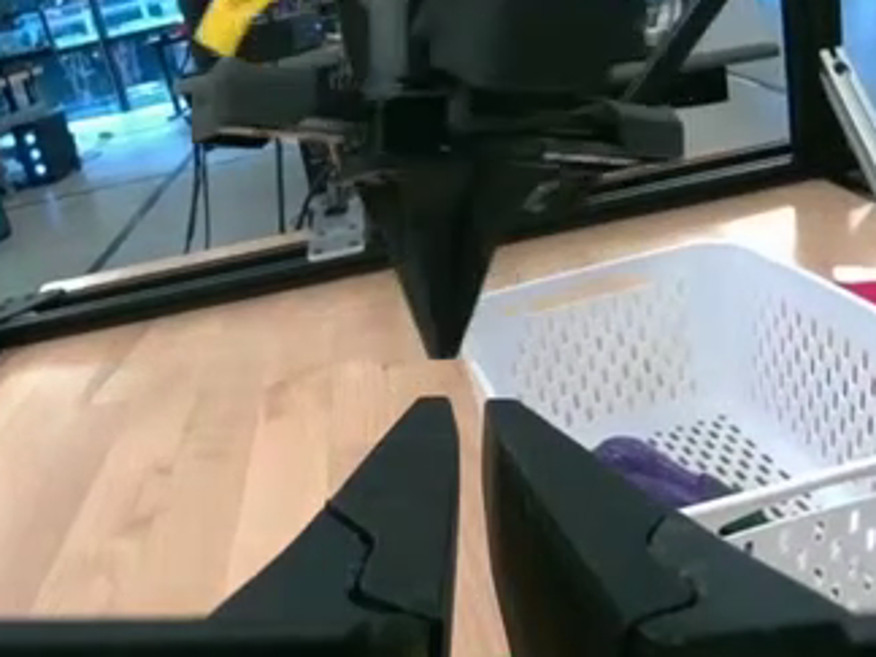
Should the TCP slide left or right to align with the container at (744, 398)?

Right

In the direction the gripper is pointing, how far off is the container at (744, 398) in millimeters?

286 millimetres

